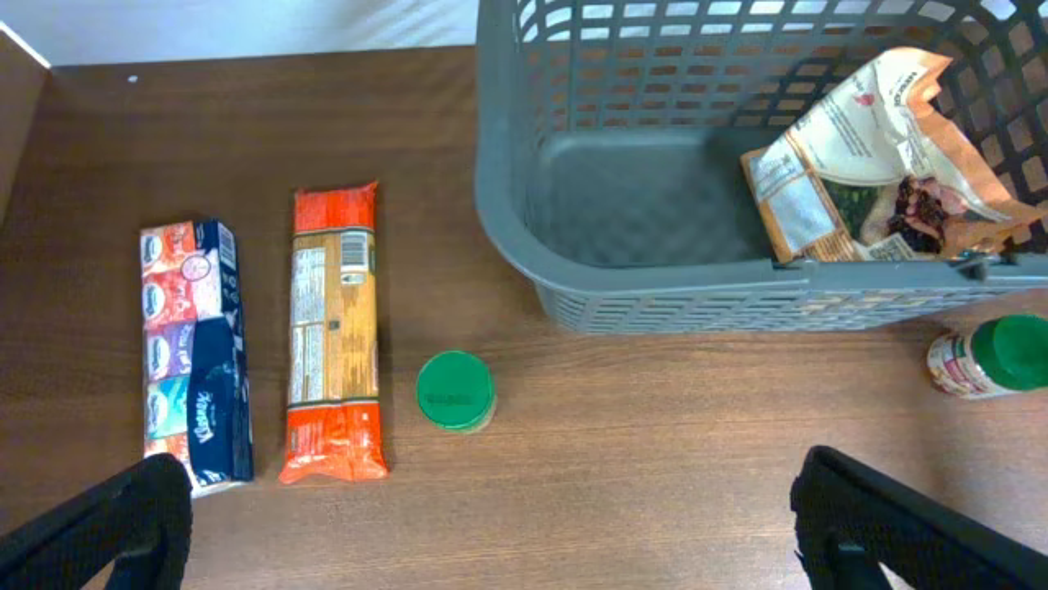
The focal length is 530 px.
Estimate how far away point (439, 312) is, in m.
0.559
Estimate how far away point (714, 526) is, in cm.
49.1
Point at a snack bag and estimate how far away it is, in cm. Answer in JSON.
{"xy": [868, 156], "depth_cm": 45.4}
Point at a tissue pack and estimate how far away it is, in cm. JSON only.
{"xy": [197, 351], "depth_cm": 49.3}
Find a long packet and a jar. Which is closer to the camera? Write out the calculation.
Long packet: pixel (336, 336), depth ≈ 52.1 cm
Jar: pixel (454, 392), depth ≈ 44.9 cm
Depths: 44.9 < 52.1
Closer to the camera: jar
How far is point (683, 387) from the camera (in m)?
0.532
